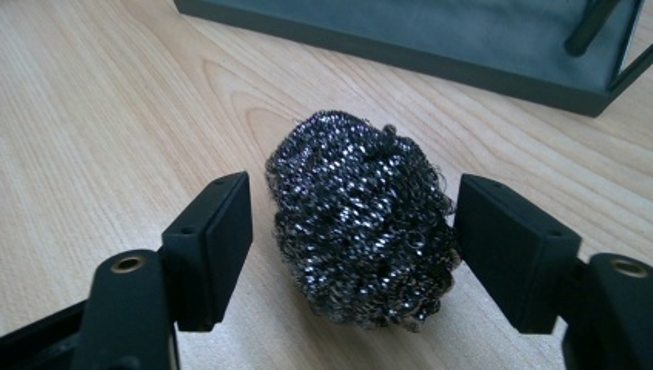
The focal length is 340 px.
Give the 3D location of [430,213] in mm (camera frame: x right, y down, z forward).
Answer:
(28, 8, 88)

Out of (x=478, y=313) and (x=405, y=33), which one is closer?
(x=478, y=313)

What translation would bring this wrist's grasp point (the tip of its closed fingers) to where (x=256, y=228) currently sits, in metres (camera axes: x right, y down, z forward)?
(-0.037, 0.011, 0.021)

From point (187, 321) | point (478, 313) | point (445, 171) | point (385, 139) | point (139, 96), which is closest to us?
point (187, 321)

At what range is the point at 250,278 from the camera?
12.4cm

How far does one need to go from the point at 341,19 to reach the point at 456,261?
13.2cm

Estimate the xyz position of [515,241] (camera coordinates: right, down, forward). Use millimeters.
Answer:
(40, 12, 70)

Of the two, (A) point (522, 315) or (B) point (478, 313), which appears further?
(B) point (478, 313)

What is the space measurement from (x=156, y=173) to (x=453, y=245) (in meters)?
0.128

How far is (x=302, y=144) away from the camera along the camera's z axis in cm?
10.3

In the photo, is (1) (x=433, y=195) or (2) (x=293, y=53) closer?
(1) (x=433, y=195)

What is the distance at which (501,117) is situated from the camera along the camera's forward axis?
150 mm

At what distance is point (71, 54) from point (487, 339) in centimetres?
25.3

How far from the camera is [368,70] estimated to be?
169mm

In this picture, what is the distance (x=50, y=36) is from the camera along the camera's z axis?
204mm

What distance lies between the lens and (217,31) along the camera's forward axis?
0.633 ft

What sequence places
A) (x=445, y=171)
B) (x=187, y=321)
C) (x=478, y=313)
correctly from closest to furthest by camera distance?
(x=187, y=321), (x=478, y=313), (x=445, y=171)

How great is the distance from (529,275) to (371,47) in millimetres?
132

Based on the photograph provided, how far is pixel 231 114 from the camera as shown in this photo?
162 millimetres

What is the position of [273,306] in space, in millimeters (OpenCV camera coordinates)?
(-19, 43, 119)

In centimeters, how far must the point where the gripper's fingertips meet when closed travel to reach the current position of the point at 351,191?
2.2

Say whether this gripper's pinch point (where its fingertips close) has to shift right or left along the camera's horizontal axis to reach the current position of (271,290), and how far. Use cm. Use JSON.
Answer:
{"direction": "left", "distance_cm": 2.8}

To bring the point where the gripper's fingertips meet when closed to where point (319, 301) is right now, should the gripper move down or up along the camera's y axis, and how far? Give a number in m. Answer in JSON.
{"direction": "down", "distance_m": 0.026}

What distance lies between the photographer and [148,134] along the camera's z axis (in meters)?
0.161

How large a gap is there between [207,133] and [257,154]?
29 mm

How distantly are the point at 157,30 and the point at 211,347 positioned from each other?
7.12 inches

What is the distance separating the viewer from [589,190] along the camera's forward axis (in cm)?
13.1
